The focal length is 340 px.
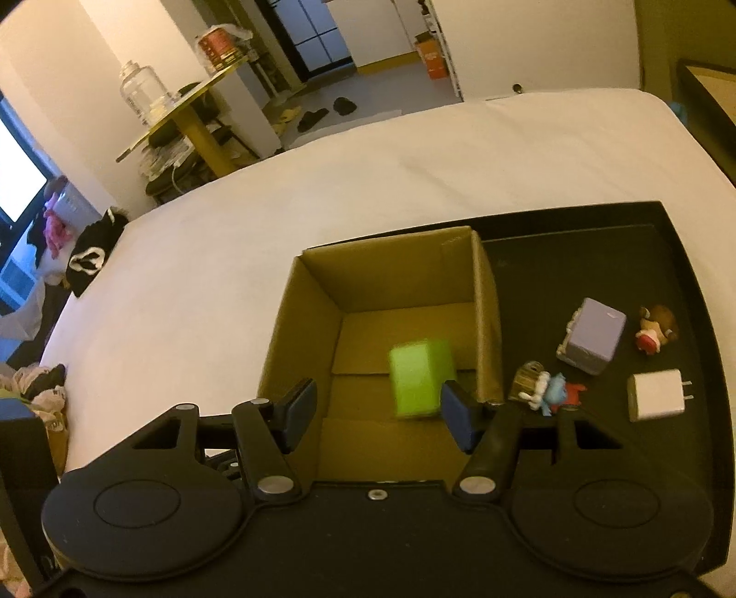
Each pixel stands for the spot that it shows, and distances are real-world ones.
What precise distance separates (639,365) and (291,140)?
197.7 cm

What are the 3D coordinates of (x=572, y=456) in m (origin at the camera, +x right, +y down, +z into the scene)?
(0.042, 0.032, 0.059)

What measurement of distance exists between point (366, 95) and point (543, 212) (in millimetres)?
1984

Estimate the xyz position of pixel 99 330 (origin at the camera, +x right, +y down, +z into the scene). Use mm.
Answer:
(-650, 64, 605)

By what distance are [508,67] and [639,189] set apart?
46.83 inches

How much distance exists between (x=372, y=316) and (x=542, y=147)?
0.328 metres

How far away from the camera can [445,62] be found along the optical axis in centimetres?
158.2

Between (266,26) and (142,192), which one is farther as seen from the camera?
(266,26)

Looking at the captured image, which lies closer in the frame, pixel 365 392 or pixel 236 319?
pixel 365 392

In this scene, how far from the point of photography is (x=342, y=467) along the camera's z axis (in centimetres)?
25.0

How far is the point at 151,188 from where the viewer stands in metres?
1.279

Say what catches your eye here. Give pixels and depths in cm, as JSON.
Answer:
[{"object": "purple cube", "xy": [594, 341], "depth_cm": 20.2}, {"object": "cardboard box", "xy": [391, 262], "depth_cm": 26.5}, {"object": "green block", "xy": [421, 377], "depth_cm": 21.7}, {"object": "white charger", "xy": [656, 396], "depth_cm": 17.9}, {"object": "black tray", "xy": [598, 258], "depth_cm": 27.0}]

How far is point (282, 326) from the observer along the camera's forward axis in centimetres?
24.3

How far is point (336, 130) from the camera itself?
1.635 m

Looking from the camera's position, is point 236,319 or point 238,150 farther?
point 238,150

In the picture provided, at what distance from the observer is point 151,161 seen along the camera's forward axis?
1.266 metres

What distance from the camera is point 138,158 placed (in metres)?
1.279

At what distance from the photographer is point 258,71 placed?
7.521 ft
